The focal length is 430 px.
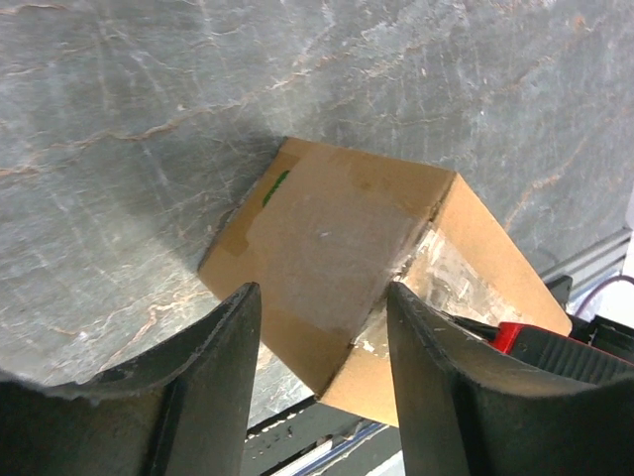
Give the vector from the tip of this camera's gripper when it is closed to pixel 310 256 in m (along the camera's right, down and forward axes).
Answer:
(-0.004, -0.011, 0.030)

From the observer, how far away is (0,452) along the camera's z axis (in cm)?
3.5

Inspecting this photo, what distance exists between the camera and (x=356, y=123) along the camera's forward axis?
0.885 feet

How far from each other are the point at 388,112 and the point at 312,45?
0.239 ft

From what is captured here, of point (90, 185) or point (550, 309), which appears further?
point (550, 309)

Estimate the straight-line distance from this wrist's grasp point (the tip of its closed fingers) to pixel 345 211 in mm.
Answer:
44

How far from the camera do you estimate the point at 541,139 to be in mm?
409

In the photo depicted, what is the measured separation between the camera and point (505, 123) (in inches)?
14.38

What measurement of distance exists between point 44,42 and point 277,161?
0.11 m

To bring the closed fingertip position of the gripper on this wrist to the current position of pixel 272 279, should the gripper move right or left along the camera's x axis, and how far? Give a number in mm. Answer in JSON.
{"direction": "left", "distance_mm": 20}

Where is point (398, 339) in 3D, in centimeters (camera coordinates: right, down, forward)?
(2.3, 2.9, 12.2)

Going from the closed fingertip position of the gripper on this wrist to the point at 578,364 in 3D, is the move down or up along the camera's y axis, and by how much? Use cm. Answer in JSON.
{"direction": "down", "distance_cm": 2.1}

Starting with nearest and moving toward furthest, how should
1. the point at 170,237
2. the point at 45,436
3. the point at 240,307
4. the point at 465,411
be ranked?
the point at 45,436 < the point at 465,411 < the point at 240,307 < the point at 170,237

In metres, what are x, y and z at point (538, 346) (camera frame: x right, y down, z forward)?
(0.073, 0.036, 0.138)

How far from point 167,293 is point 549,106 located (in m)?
0.38

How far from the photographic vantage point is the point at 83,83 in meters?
0.18

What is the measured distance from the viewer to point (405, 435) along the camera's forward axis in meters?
0.11

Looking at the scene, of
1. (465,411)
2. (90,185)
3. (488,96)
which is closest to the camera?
(465,411)

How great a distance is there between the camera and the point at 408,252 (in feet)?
0.49

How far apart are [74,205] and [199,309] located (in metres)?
0.09

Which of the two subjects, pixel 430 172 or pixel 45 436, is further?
pixel 430 172

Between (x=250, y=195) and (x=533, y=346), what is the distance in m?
0.16

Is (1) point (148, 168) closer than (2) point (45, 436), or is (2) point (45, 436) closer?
(2) point (45, 436)

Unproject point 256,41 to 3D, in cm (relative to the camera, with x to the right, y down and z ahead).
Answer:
(-3.1, -9.9, 21.6)

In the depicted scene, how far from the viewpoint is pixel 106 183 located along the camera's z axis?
7.69 inches

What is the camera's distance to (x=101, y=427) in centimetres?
4.8
